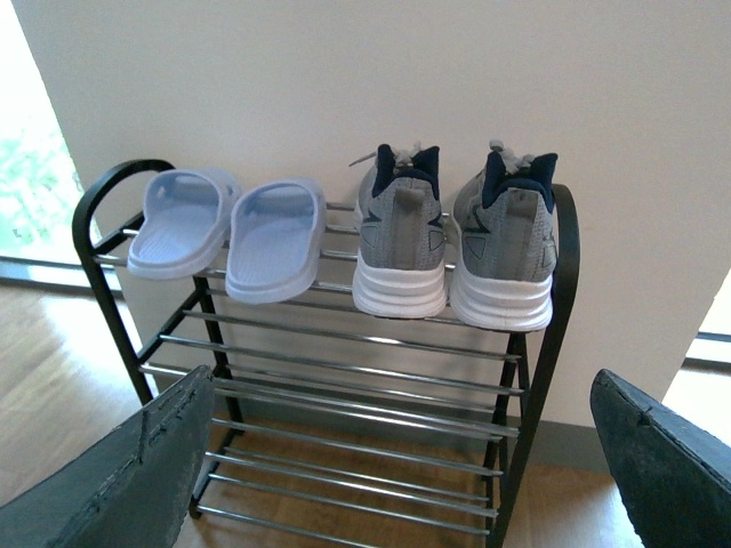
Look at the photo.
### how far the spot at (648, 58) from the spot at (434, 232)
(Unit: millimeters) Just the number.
314

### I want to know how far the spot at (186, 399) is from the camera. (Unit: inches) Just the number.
3.3

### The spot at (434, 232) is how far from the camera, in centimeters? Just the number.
38.0

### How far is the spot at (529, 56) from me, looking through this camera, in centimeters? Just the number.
48.2

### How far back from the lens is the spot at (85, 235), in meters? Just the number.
0.490

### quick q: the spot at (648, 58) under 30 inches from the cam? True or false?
True

